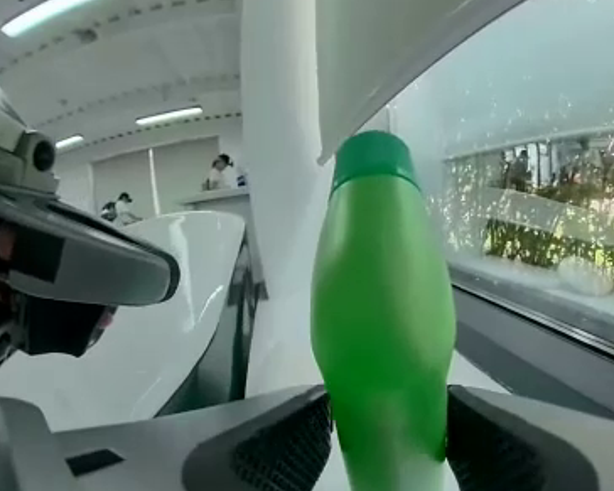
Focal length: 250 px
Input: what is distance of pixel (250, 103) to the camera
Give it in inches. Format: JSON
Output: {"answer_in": 25.3}
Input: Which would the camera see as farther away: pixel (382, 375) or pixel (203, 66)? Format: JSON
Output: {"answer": "pixel (203, 66)"}
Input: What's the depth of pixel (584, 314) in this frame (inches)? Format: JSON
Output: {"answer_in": 7.8}
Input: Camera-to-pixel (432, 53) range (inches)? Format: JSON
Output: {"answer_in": 6.1}
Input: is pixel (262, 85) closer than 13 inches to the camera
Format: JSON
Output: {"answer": false}
